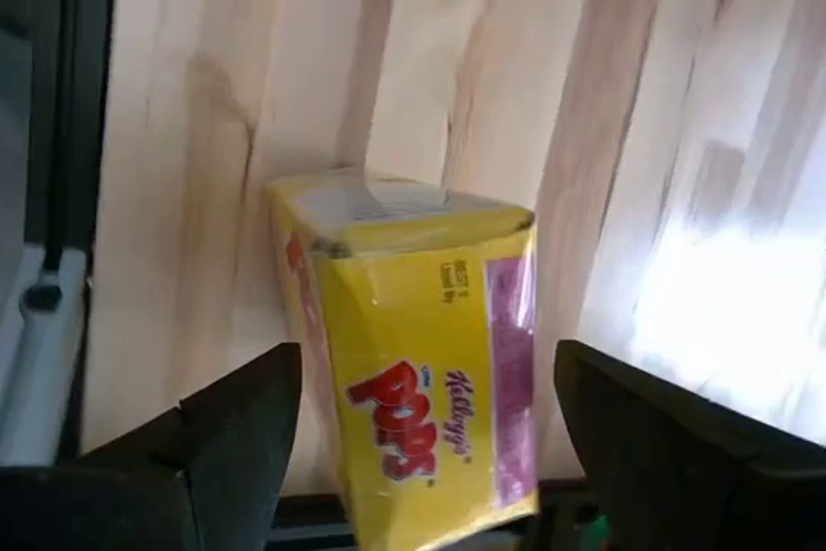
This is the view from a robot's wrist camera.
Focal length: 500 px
Lateral offset, tool tip to the yellow box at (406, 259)?

Left by 0.6 centimeters

What is the up/down distance the TCP must travel in the tool frame to align with the yellow box?

Up by 2.4 centimeters

In this picture, how far from the camera is the yellow box?

9.8 centimeters

